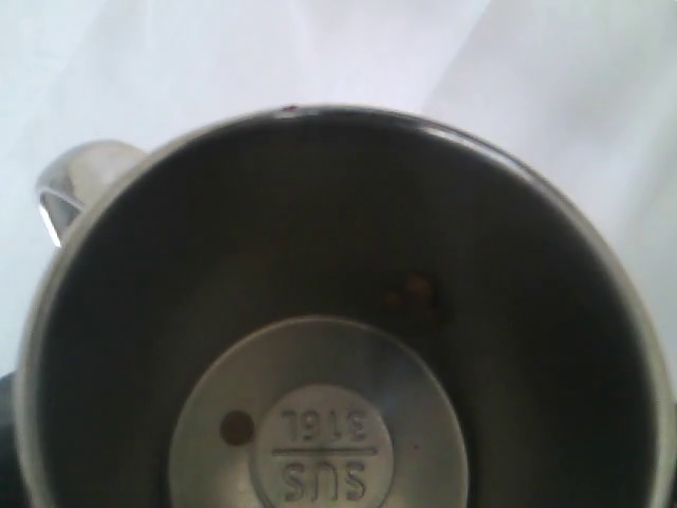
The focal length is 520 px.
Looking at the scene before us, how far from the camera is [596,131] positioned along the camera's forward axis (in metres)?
0.373

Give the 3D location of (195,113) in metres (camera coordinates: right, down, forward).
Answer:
(-0.090, -0.074, 0.333)

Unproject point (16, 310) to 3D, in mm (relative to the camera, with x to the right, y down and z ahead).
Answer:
(-208, 52, 342)

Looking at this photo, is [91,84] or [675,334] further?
[675,334]

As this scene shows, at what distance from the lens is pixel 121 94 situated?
1.065 ft

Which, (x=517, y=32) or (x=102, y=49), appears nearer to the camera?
(x=102, y=49)

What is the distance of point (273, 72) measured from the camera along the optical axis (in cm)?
33.4

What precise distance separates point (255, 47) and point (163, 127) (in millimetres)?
77

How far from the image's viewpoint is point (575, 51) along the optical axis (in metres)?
0.359

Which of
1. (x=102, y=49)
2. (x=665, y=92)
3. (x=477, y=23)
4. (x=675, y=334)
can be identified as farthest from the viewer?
(x=675, y=334)

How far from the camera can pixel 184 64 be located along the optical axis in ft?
1.069

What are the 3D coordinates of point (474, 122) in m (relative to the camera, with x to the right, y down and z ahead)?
(0.095, -0.074, 0.359)

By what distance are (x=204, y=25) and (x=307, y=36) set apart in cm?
6.3

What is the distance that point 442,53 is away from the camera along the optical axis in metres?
0.346

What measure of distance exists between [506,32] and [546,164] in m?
0.095

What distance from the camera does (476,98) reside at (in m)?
0.355

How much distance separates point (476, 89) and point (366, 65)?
3.05 inches

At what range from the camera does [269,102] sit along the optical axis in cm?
33.7

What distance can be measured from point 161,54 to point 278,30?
74 mm

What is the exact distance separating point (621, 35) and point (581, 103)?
0.052 m

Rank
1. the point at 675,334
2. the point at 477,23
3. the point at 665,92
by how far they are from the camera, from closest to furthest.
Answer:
the point at 477,23
the point at 665,92
the point at 675,334

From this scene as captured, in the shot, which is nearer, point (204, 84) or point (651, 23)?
point (204, 84)

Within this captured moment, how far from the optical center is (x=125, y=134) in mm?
330
